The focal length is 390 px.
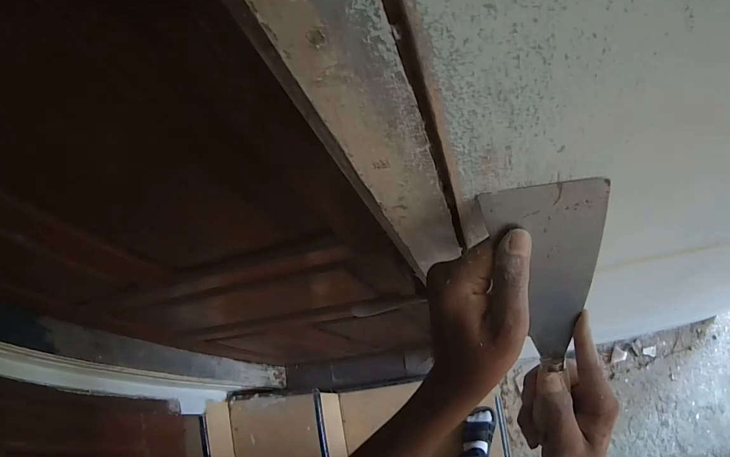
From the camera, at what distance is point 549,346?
0.728 feet

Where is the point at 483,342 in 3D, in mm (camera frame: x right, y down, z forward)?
(63, 61, 196)

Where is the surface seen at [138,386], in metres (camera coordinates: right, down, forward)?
(-0.640, 0.391, 0.867)

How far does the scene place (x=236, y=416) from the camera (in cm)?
128.4

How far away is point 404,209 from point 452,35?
120 millimetres

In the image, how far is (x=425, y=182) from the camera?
0.190m

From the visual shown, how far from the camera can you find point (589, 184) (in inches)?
7.08

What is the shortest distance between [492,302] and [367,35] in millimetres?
151

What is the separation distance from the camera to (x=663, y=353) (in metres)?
1.244

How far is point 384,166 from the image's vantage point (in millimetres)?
175

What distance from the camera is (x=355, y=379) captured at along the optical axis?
1.479 metres

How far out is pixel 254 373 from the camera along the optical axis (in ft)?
4.311

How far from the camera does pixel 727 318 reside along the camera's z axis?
1.190 metres

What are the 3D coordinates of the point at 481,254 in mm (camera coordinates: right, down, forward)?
(63, 14, 204)
